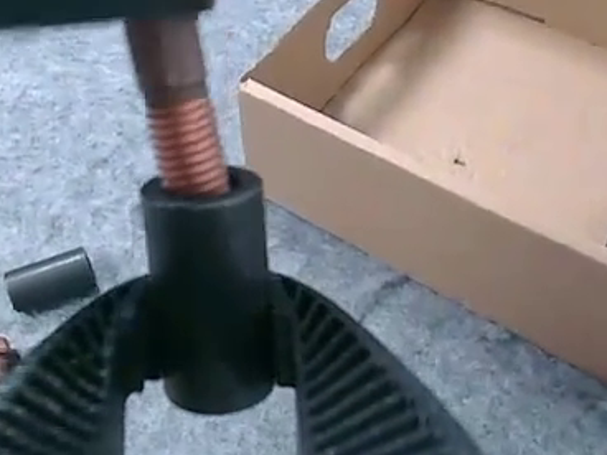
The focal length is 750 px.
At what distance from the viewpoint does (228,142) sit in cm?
36.2

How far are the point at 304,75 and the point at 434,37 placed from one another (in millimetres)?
99

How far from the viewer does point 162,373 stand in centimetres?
13.4

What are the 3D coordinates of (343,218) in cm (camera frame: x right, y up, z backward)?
(1.7, 0.4, -31.6)

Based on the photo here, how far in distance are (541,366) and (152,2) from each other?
23.0 centimetres

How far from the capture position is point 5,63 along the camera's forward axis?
413 millimetres

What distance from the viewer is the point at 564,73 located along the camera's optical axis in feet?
1.26

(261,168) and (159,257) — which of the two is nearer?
(159,257)

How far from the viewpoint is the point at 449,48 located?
39.9 centimetres

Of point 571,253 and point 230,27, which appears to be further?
point 230,27

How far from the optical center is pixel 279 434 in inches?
10.91

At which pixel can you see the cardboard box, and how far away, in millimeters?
(475, 262), 282 millimeters

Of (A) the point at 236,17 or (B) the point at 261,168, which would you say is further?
(A) the point at 236,17

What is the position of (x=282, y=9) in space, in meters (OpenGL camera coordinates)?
(-0.012, 0.128, -0.431)

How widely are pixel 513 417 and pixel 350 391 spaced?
0.19m

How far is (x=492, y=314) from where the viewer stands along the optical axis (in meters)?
0.30

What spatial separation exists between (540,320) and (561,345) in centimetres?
1.2

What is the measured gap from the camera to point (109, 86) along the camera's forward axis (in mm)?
394
